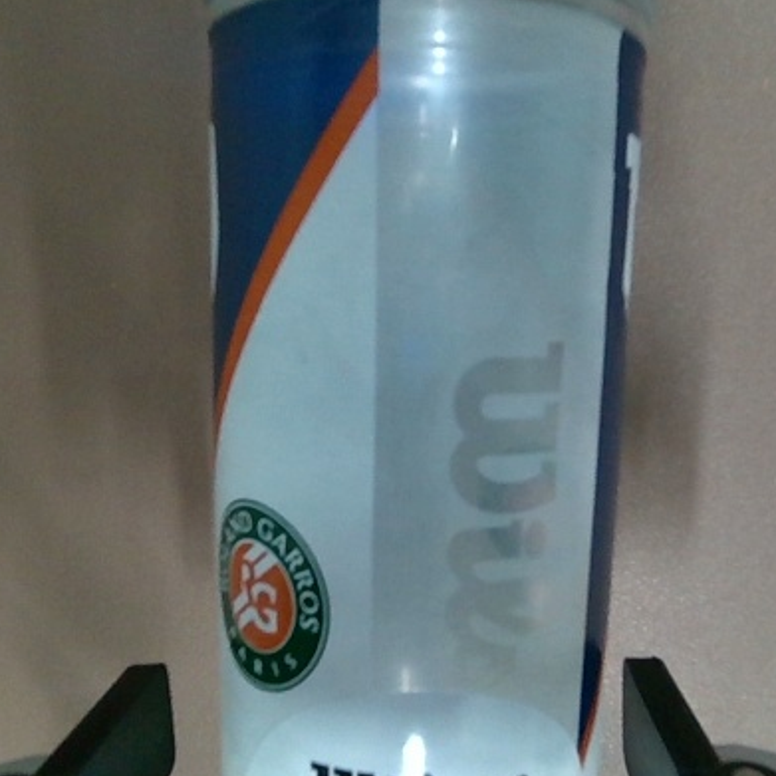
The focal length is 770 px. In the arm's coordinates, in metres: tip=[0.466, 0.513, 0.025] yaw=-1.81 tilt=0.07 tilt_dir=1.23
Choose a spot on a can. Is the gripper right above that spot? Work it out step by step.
Can: at (425, 88)
Going straight down, the gripper lands at: (398, 687)
Error right in the picture: about 0.013 m
Error up in the picture: about 0.109 m
Picture right, in the arm's axes = (cos(yaw), sin(yaw)) = (cos(-1.81), sin(-1.81)) = (-0.237, -0.972)
Picture up, in the arm's axes = (-sin(yaw), cos(yaw)) = (0.972, -0.237)
Move = error right * picture right + error up * picture up = 0.013 * (-0.237, -0.972) + 0.109 * (0.972, -0.237) = (0.103, -0.038) m
Goal = tip + move = (0.466, 0.513) + (0.103, -0.038) = (0.569, 0.475) m
Distance to move = sqrt(0.103^2 + (-0.038)^2) = 0.110 m
Lined up (within 0.02 m)? 0.110 >= 0.02, so no
